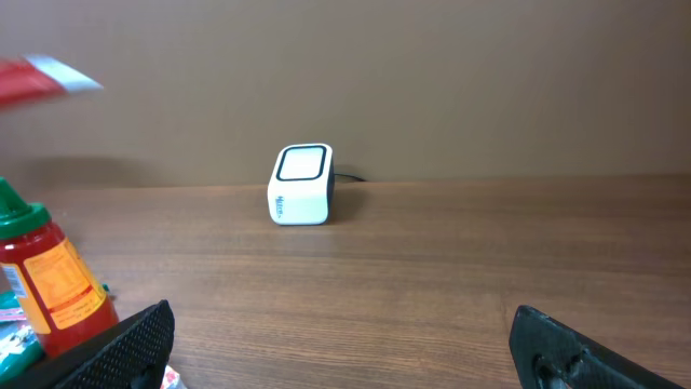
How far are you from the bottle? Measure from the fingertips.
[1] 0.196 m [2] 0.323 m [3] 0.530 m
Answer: 2
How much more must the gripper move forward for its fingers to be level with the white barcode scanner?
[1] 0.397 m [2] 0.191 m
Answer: 1
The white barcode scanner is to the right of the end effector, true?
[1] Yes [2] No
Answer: 2
